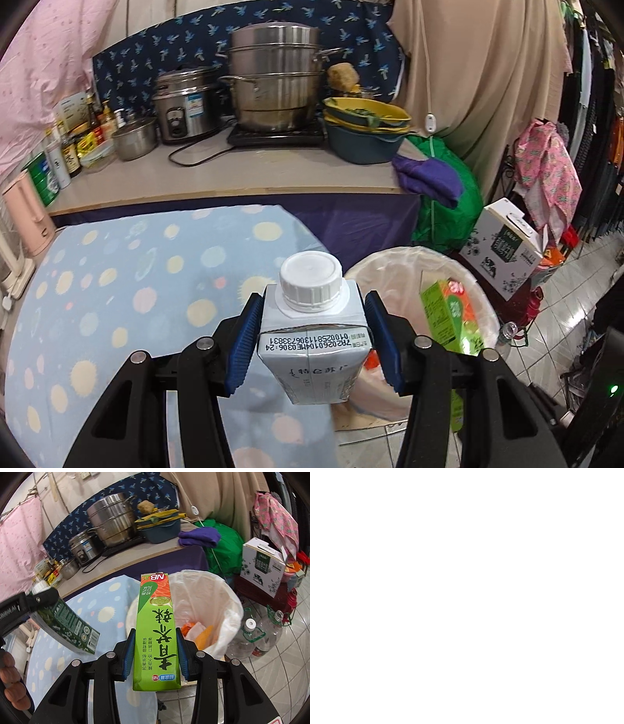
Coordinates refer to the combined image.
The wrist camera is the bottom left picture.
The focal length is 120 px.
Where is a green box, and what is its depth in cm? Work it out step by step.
Location: (155, 635)
Edges: (135, 633), (175, 630)
Apparent span = sqrt((175 - 135)^2 + (633 - 630)^2) = 40 px
True span: about 3.8 cm
Depth = focal length * true span / apparent span = 120 * 3.8 / 40 = 11.4 cm
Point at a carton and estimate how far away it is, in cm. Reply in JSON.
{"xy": [68, 627], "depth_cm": 12.3}
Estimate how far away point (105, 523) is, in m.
0.513
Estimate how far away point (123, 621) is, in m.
0.316
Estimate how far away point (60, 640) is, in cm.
12.4
